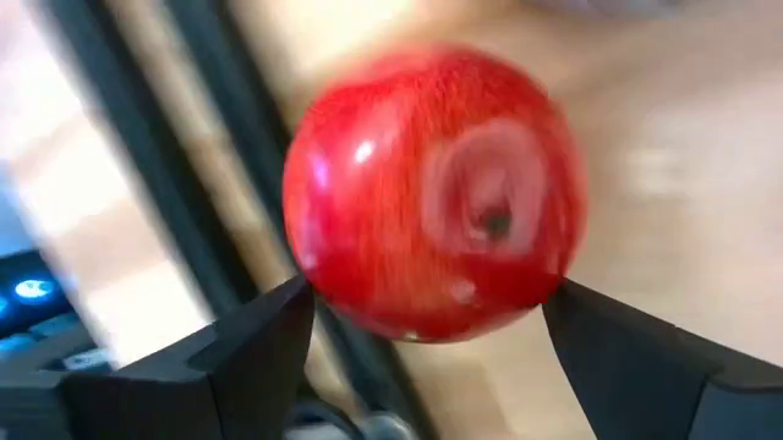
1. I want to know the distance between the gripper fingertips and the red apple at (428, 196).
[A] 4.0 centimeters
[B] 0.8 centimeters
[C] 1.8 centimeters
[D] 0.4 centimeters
A
